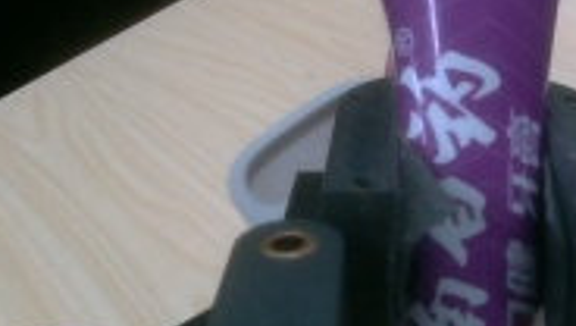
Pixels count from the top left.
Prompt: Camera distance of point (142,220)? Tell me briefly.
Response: Estimated at 0.41 m.

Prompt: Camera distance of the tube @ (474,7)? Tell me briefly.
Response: Estimated at 0.08 m.

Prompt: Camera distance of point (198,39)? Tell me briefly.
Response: Estimated at 0.54 m.

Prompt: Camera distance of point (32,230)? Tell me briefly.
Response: Estimated at 0.43 m.

